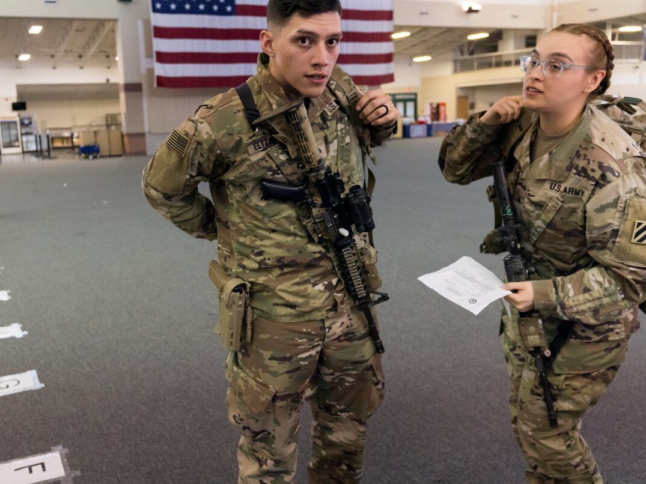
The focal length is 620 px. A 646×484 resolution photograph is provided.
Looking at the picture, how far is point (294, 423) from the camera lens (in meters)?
1.78

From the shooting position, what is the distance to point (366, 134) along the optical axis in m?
1.89

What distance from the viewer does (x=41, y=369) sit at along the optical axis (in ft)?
11.2

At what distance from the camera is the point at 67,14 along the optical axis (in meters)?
18.4

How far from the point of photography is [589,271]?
1.62m

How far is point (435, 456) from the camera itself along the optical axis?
2542mm

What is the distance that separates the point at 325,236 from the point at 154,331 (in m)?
2.56

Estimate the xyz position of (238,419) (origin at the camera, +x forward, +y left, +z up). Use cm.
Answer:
(174, 24, -50)

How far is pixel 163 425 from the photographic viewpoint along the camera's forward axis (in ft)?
9.17

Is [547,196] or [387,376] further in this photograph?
[387,376]

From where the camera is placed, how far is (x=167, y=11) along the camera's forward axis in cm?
1716

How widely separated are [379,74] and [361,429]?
1921 centimetres

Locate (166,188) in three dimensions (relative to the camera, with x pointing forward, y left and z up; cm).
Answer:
(166, 43, 15)

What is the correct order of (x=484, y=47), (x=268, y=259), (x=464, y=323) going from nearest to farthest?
(x=268, y=259), (x=464, y=323), (x=484, y=47)

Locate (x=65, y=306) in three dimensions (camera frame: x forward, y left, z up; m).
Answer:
(4.50, 1.91, -0.48)

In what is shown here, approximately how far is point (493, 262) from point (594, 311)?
12.7 feet

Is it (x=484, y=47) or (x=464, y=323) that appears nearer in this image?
(x=464, y=323)

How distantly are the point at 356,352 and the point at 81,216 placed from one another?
743cm

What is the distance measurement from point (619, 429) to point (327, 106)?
200 centimetres

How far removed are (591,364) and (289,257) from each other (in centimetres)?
88

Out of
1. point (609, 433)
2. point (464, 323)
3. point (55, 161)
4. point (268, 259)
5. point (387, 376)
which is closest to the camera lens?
point (268, 259)

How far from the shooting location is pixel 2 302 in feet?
15.2

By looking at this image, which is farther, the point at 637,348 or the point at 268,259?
the point at 637,348
